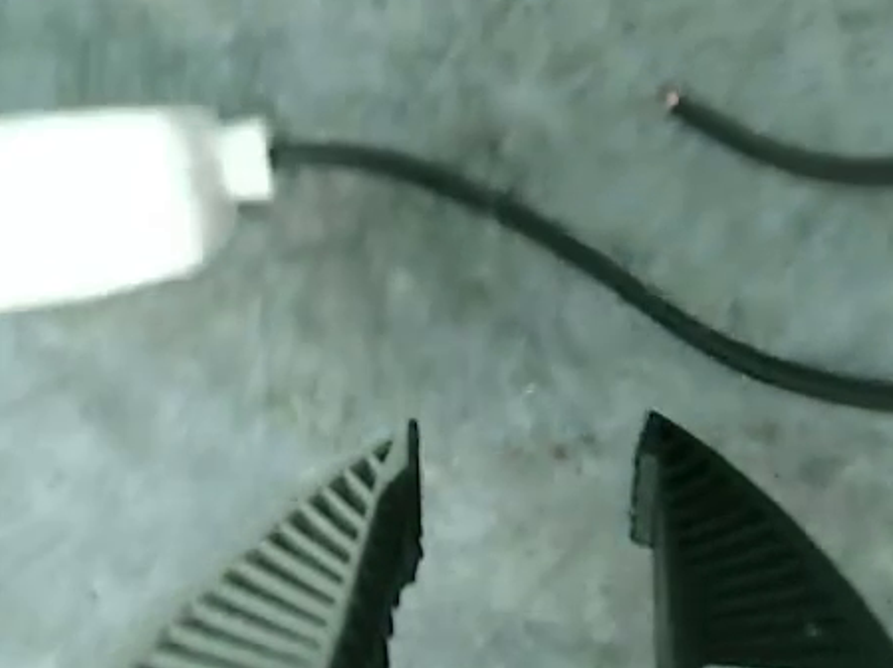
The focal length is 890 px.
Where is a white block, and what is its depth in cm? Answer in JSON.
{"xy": [46, 217], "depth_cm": 10.4}
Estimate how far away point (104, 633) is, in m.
0.15
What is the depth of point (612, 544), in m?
0.15
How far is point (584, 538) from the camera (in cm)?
14.7
